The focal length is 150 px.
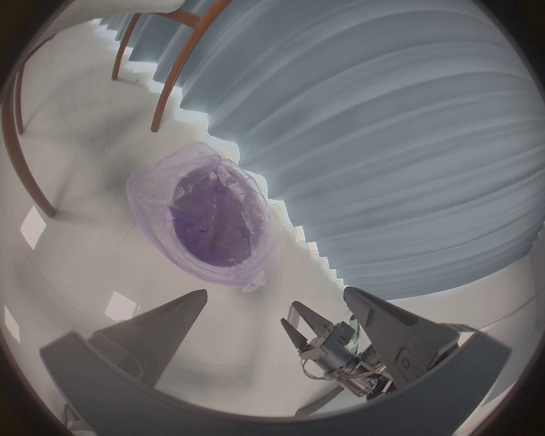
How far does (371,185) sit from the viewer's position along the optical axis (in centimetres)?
55.4

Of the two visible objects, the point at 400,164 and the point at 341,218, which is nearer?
the point at 400,164

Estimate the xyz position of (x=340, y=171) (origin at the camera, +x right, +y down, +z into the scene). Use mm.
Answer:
(253, -181, 517)

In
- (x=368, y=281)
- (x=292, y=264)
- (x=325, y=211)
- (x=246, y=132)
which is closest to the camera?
(x=246, y=132)

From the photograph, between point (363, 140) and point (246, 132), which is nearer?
point (363, 140)

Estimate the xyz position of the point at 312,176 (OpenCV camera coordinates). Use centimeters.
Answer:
(16.3, -17.5, 58.9)

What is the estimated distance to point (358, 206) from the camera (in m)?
0.61

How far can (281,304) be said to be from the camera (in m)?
0.68

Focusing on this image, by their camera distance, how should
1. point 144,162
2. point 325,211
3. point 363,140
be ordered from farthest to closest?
point 325,211 > point 363,140 > point 144,162

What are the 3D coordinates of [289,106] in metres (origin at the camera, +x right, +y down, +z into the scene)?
(0.057, -0.411, 0.455)

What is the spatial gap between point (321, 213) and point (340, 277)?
32.30 inches

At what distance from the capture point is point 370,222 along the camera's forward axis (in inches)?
26.55

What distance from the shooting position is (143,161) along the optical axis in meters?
0.35

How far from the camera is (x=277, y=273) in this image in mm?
716

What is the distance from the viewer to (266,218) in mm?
368

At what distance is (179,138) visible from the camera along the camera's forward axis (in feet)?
1.49

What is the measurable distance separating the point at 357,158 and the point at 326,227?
0.44 m

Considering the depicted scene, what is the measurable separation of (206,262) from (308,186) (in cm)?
51.9

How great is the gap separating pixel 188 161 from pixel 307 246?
35.98 inches

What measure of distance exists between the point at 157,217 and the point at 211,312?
389 mm

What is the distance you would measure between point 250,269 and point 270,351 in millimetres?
565

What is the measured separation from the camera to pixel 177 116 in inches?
17.86

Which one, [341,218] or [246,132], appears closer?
[246,132]
